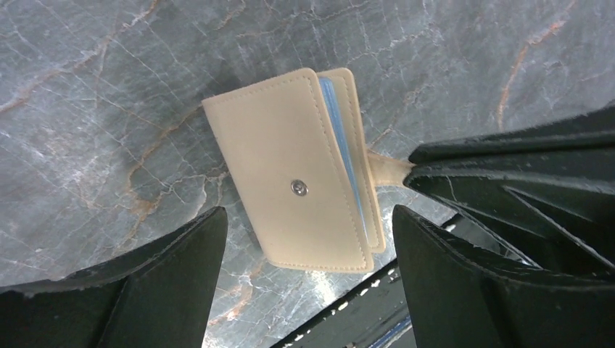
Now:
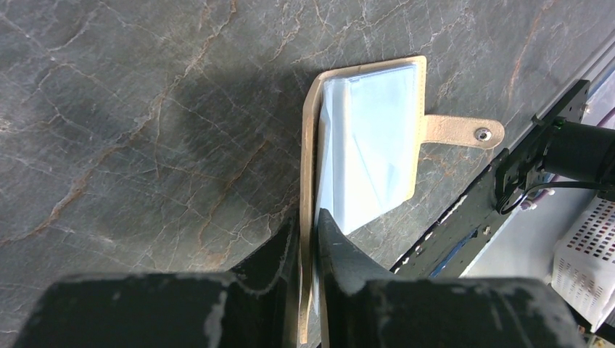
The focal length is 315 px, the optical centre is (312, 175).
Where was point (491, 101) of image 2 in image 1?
[475, 124]
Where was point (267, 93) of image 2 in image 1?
[210, 58]
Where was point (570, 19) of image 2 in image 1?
[569, 60]
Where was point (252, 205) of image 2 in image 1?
[188, 161]
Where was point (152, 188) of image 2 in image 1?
[89, 117]
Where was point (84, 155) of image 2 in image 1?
[31, 70]
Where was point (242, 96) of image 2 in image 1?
[184, 55]
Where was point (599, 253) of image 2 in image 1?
out of view
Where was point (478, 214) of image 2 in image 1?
hidden
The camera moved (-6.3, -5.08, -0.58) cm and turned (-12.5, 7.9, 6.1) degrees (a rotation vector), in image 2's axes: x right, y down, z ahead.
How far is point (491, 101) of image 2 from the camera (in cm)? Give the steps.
Same point in image 1: (475, 124)
Lens distortion: small
Corrected for the turn = (475, 124) rotated by (12.5, -7.9, -6.1) degrees = (422, 40)
Disparity in x = 422 - 491 = -69 px
Pixels from centre = 422 - 312 = 110 px
Depth = (focal length * move right - pixels from centre * move ahead) / disparity = (315 * (-6.3) - 110 * (-0.58)) / (-69) = (-1984.5 - (-63.8)) / (-69) = -1920.7 / (-69) = 27.8 cm
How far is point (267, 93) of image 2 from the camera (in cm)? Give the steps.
Same point in image 1: (210, 58)
Lens distortion: small
Corrected for the turn = (210, 58) rotated by (12.5, -7.9, -6.1) degrees = (125, -23)
Disparity in x = 125 - 267 = -142 px
Pixels from centre = 125 - 312 = -187 px
Depth = (focal length * move right - pixels from centre * move ahead) / disparity = (315 * (-6.3) - (-187) * (-0.58)) / (-142) = (-1984.5 - 108.46) / (-142) = -2092.96 / (-142) = 14.7 cm
